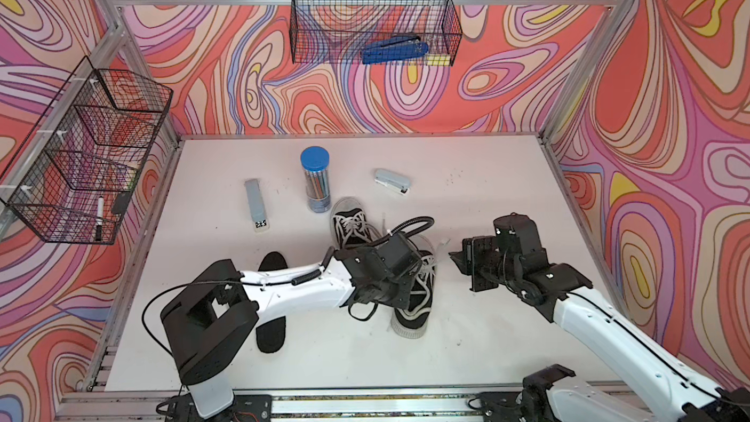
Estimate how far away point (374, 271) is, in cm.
65.8
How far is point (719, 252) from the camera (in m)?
0.691
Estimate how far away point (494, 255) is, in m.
0.713
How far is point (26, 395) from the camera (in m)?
0.687
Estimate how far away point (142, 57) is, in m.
1.028
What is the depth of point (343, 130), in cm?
125.4
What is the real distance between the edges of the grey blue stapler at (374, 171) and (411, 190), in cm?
11.4
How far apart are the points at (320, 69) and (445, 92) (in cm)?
37.5
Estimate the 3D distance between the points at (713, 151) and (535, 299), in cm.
45.6
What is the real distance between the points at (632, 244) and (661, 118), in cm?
29.2
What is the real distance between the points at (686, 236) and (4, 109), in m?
1.249
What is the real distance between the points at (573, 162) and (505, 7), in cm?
49.1
